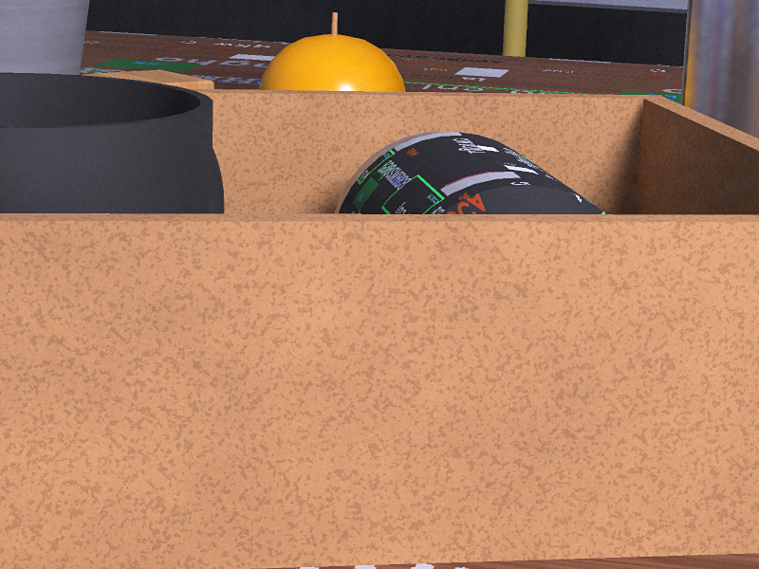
> Pixel <105, 246> is how far from the camera? Give it in mm. Roughly is fine.
393 millimetres.
> Which has more distance from the camera: pixel <495, 158> or pixel <255, 390>?
Pixel <495, 158>.
> what is distance between pixel <423, 1> and pixel <55, 289>
Give it in mm. Roughly is fine.
3239 millimetres.
> Please compute the straight-line distance between pixel <255, 390> and pixel <495, 158>. Give it in mm. Roughly is fine.
130 millimetres.
> Of pixel <463, 441> and pixel <459, 35>, which sits deeper in the scene?
Pixel <459, 35>.
> Can you tell how far pixel <423, 1> is from the camera? Give it in mm. Roughly is fine.
3587 millimetres.
> What is the direct line distance between pixel <463, 441> and pixel <459, 35>? Give it in mm. Roughly is fine.
3204 millimetres.
> what is distance of pixel <55, 289> to the camera
Give it in mm. Roughly is fine.
393 millimetres.
